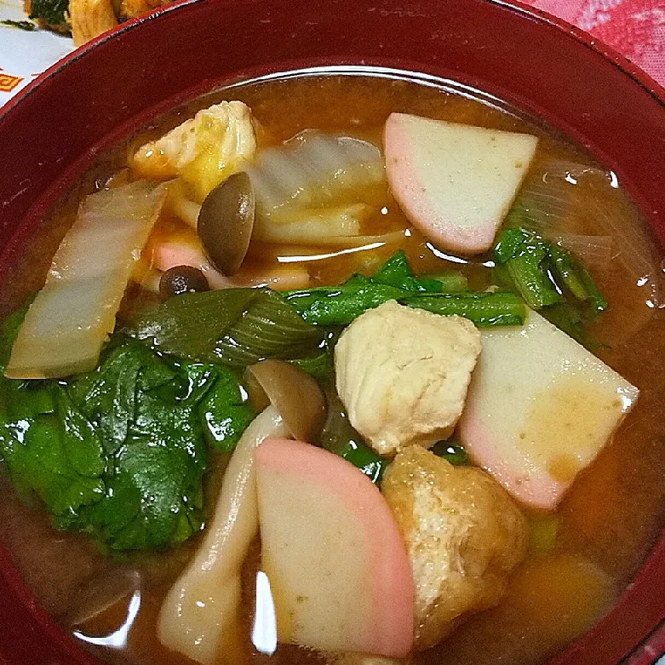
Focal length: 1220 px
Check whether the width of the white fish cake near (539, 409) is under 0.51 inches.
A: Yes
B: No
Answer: B
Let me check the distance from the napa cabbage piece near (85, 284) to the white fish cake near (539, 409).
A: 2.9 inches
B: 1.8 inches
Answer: A
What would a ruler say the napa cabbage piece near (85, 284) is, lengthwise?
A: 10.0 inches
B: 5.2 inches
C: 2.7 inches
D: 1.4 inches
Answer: D
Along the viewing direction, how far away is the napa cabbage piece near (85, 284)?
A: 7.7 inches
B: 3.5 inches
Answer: A
